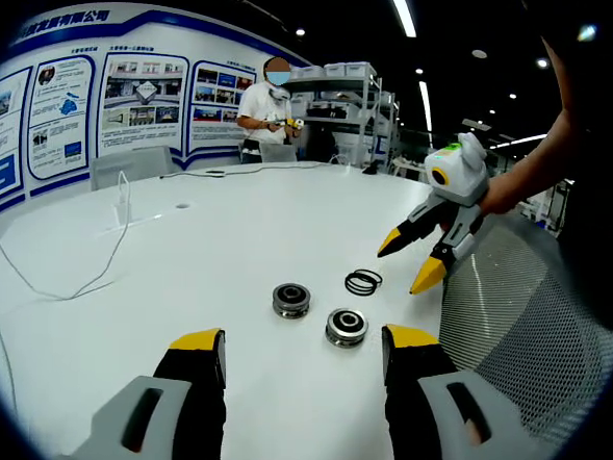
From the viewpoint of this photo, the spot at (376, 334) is 21.0 centimeters away.
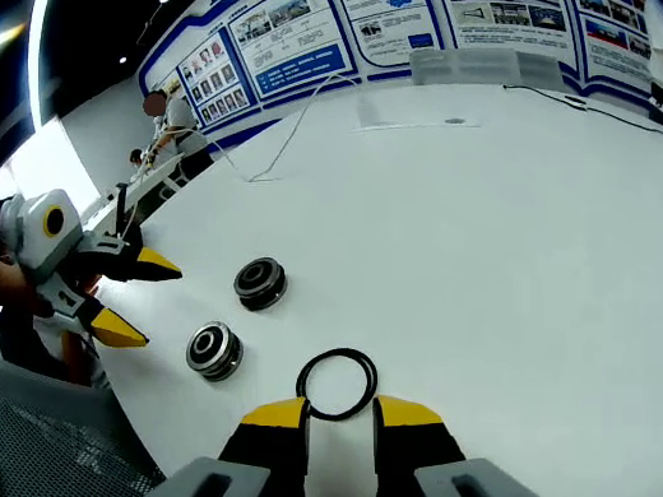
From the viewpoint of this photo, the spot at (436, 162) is 31.0 centimeters away.
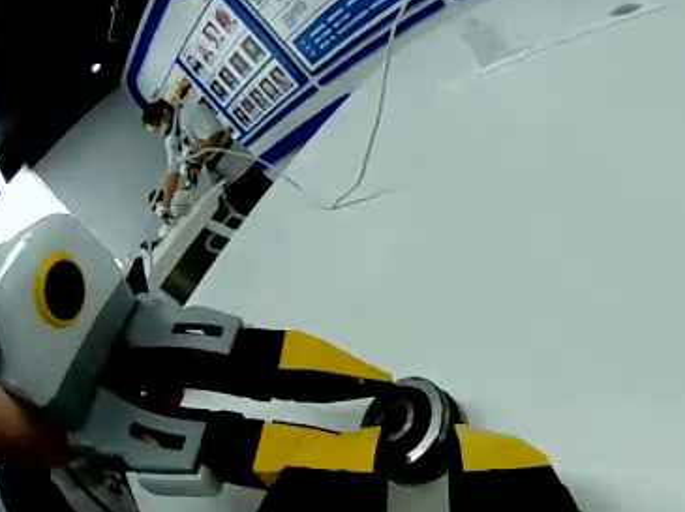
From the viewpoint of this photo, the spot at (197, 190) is 229.0 centimeters away.
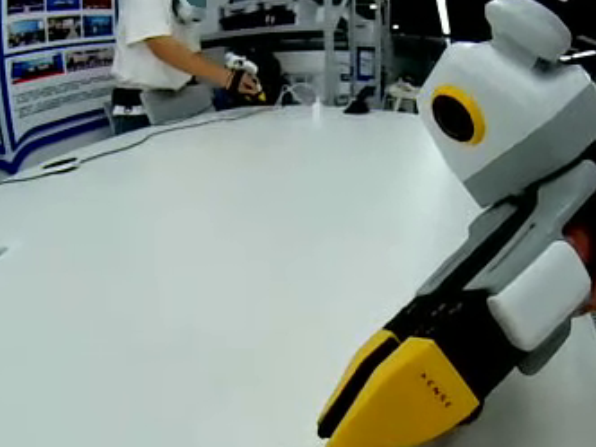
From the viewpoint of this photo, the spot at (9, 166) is 176.0 centimeters away.
